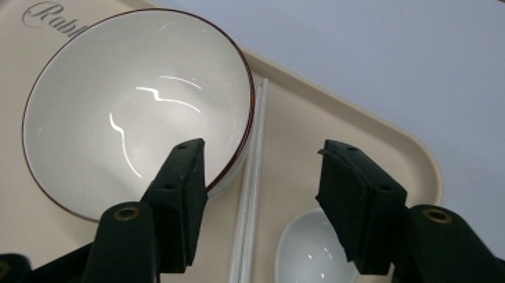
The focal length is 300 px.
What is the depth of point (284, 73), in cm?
20.3
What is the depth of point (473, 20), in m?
0.215
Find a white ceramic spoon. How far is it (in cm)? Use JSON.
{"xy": [314, 274], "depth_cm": 16.8}
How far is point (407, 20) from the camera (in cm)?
22.1
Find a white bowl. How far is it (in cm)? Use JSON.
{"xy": [143, 87], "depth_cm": 18.7}
